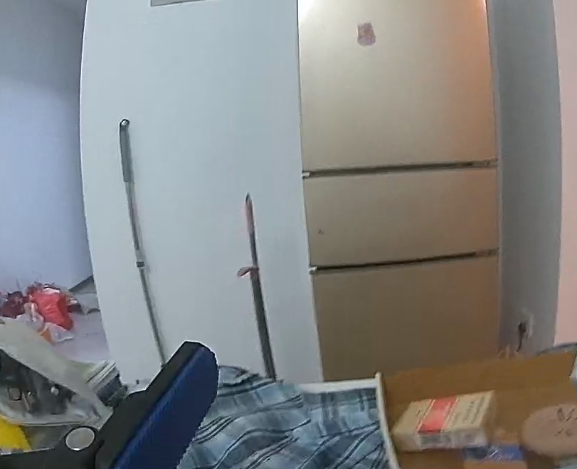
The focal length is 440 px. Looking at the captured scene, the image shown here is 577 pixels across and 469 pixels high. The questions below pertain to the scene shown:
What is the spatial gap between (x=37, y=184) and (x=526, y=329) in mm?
3283

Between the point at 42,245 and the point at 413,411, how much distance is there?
10.883 feet

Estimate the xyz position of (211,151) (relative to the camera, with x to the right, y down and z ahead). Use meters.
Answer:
(-0.297, -0.303, 1.617)

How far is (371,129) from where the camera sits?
107.1cm

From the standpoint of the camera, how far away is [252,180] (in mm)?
1627

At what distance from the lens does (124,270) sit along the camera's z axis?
1.72 metres

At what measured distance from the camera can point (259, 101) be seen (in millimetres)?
1575

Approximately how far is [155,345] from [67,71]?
264.1 cm

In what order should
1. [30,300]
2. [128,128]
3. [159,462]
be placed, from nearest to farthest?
1. [159,462]
2. [128,128]
3. [30,300]

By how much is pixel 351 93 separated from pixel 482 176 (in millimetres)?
413

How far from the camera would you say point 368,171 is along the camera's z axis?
109.0cm

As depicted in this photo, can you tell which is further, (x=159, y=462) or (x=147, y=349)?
(x=147, y=349)

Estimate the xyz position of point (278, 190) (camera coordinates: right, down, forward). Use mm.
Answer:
(-39, -162, 1628)

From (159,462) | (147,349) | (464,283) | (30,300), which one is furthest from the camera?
(30,300)

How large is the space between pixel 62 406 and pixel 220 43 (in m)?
1.46

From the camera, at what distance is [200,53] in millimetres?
1554

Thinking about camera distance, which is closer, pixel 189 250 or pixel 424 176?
pixel 424 176

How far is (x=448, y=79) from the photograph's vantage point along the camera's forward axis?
3.397 feet

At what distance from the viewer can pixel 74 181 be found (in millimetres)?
3375

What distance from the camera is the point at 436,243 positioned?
111.1 centimetres

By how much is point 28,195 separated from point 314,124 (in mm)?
2705

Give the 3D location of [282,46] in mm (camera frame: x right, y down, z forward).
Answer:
(-47, -693, 1533)

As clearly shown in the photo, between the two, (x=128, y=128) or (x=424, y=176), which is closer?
(x=424, y=176)
